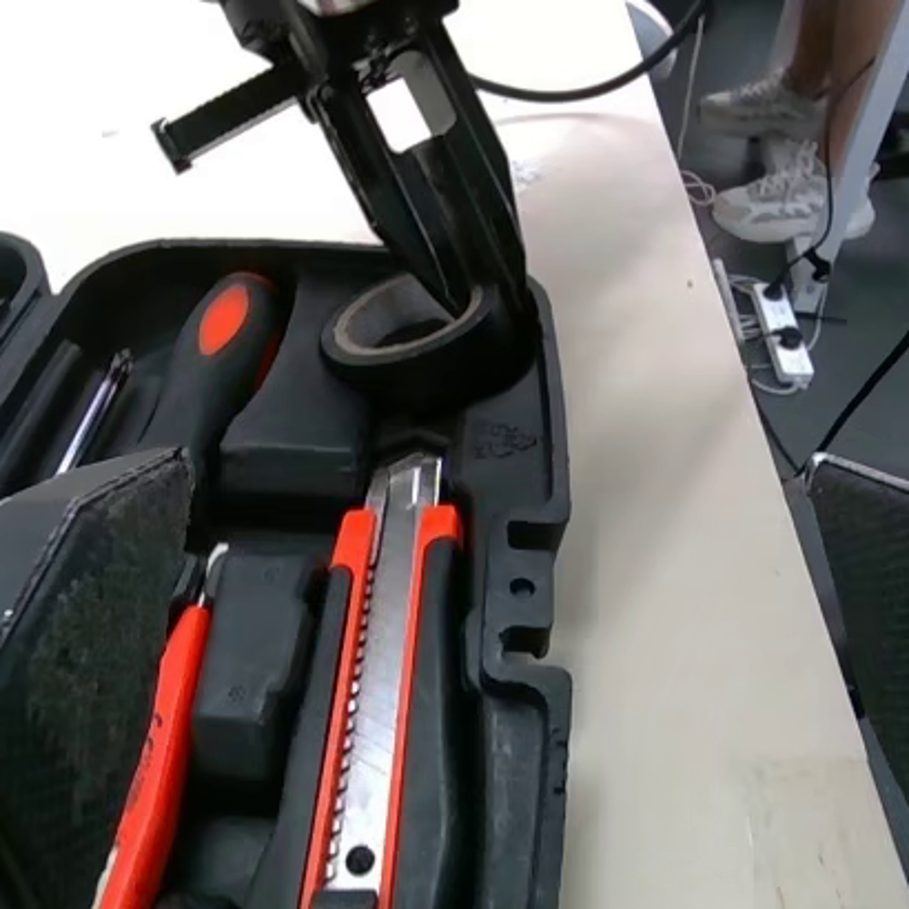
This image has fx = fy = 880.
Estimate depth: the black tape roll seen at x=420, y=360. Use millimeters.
219 millimeters
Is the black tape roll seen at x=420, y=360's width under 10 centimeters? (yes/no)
yes
